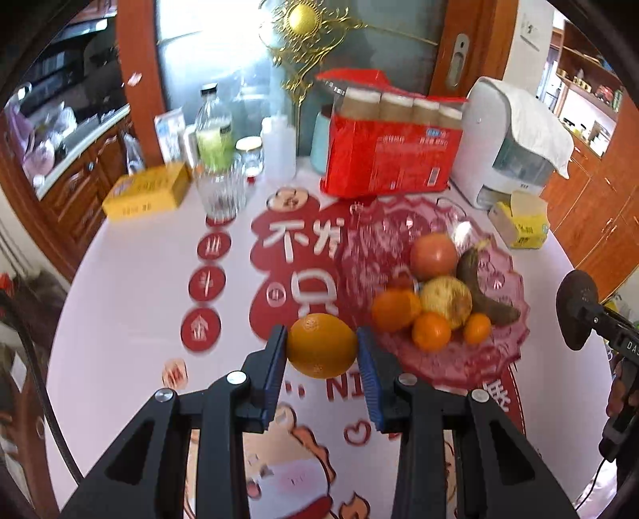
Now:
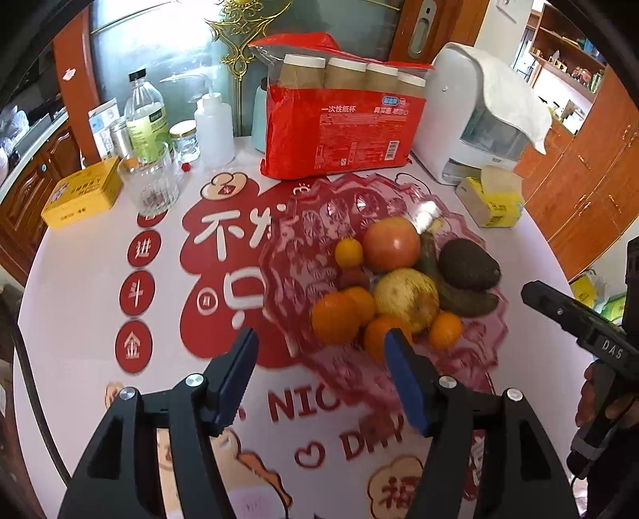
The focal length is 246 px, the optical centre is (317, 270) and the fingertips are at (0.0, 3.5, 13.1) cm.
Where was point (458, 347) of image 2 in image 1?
[487, 343]
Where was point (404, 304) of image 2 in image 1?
[445, 304]
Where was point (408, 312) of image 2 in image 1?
[448, 311]
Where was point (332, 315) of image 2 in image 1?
[384, 311]
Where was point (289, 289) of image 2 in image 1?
[354, 287]
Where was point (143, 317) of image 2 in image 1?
[213, 305]
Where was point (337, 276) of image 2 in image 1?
[388, 280]
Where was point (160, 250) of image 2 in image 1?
[231, 249]
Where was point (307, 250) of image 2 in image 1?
[365, 257]
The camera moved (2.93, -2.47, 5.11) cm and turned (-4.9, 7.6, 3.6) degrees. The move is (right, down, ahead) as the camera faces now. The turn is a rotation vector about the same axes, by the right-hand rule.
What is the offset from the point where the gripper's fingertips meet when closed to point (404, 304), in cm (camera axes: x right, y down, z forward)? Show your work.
Match in image 1: (445, 304)
Lens distortion: large, but it has little effect on this depth
With the camera's turn undone = (445, 304) rotated by (4.9, -7.6, -3.6) degrees = (406, 275)
Parallax in y = 275 - 304 = -29 px
Pixels from centre = 275 - 270 = 5 px
Depth = (focal length * move down - pixels from centre * move ahead) / parallax = (246 * (-2.47) - 5 * 5.11) / (-29) = (-607.62 - 25.55) / (-29) = -633.17 / (-29) = 21.8 cm
Right of the camera ~ 8.1 cm
Down from the camera ~ 3.2 cm
From the fingertips = (right, down, depth) - fingertips = (8.1, 3.2, 21.8) - (0.0, 3.5, 13.1) = (8.1, -0.3, 8.7) cm
Between the fingers? no
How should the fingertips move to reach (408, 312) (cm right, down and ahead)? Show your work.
Match in image 1: (448, 311)
Lens distortion: large, but it has little effect on this depth
With the camera's turn undone = (448, 311) rotated by (4.9, -7.6, -3.6) degrees = (409, 281)
Parallax in y = 281 - 312 = -31 px
Pixels from centre = 281 - 270 = 11 px
Depth = (focal length * move down - pixels from centre * move ahead) / parallax = (246 * (-2.47) - 11 * 5.11) / (-31) = (-607.62 - 56.21) / (-31) = -663.83 / (-31) = 21.4 cm
Right of the camera ~ 8.4 cm
Down from the camera ~ 3.9 cm
From the fingertips = (right, down, depth) - fingertips = (8.4, 3.9, 21.4) - (0.0, 3.5, 13.1) = (8.4, 0.4, 8.3) cm
Between the fingers? no
